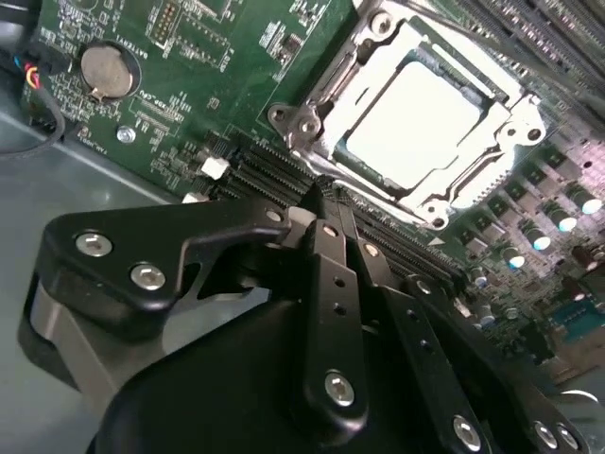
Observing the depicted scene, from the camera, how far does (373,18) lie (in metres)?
0.131

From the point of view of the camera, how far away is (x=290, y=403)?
0.063m

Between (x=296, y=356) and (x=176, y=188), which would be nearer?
(x=296, y=356)

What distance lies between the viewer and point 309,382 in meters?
0.061

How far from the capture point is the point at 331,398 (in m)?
0.060

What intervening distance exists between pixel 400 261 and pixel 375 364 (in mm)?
127

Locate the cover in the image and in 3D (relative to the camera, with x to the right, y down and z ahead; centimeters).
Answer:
(373,85), at (2.8, -5.4, 14.5)

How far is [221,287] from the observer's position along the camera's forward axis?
106 mm

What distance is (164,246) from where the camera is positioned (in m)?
0.079

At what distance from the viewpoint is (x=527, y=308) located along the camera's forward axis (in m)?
0.218

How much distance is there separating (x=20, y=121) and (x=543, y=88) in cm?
21.8

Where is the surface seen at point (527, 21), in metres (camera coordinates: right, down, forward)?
(0.083, -0.074, 0.135)

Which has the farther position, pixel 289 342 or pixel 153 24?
pixel 153 24

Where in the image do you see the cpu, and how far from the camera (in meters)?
(416, 117), 0.150 meters

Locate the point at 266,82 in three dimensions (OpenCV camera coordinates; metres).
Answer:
(-0.014, -0.058, 0.153)

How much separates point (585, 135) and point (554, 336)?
125 millimetres

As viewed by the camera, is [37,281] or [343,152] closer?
[37,281]

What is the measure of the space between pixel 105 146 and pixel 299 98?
92 mm

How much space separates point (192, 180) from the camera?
0.589ft
